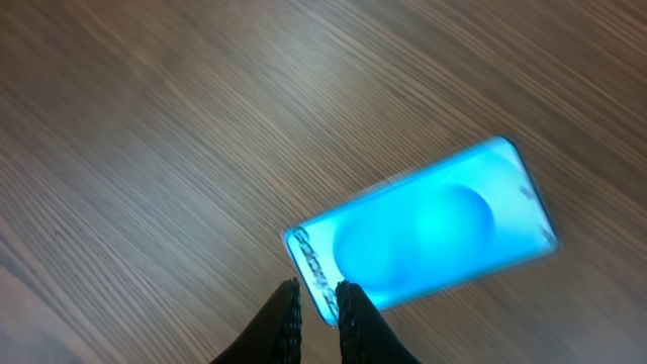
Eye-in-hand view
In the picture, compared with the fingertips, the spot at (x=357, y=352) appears lower.
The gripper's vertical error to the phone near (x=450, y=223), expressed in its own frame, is 0.033 m down.
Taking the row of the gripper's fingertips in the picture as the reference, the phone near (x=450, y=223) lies above it.
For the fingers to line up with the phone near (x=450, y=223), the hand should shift 0.074 m right.
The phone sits 0.191 m from the camera.
